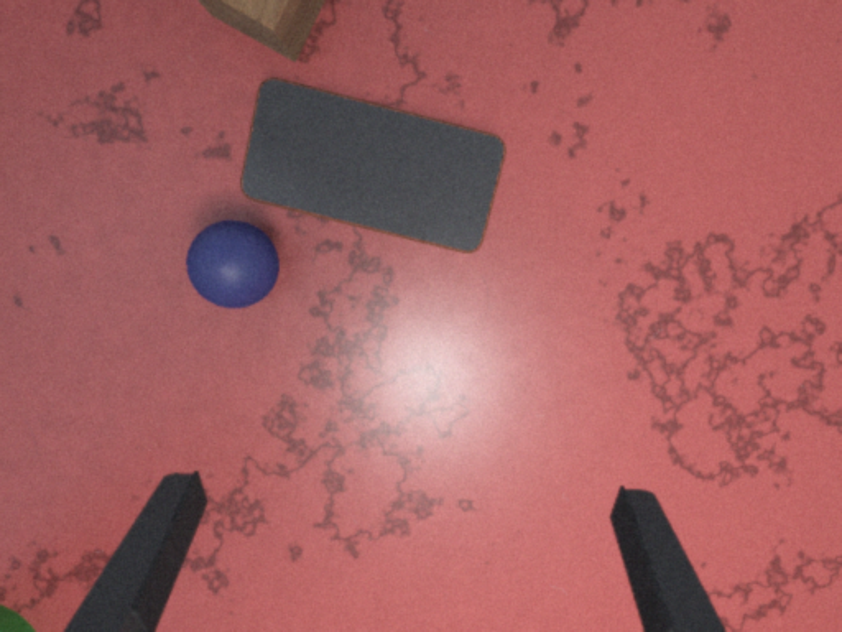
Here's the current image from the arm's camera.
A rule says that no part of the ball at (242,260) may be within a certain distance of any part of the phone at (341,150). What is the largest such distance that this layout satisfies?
0.7 inches.
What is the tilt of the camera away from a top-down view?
8°.
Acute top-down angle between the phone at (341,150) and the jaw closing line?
12°.
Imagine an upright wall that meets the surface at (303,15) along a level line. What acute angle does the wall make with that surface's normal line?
90°.
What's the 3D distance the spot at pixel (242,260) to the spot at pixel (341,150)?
3.6 inches.
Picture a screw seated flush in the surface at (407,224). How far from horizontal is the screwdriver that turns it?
90°.
